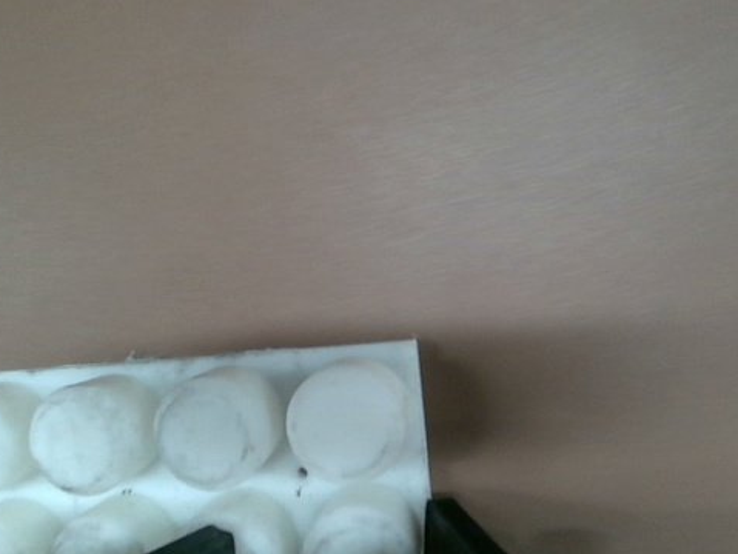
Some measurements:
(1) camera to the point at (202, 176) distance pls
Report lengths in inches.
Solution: Depth: 6.1 in.
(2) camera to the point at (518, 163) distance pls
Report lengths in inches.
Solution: Depth: 5.7 in.
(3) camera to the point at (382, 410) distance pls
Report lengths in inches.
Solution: Depth: 5.1 in.
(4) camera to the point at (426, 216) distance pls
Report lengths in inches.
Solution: Depth: 5.8 in.
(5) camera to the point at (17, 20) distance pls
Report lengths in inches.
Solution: Depth: 6.4 in.
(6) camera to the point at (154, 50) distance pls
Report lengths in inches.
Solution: Depth: 6.2 in.
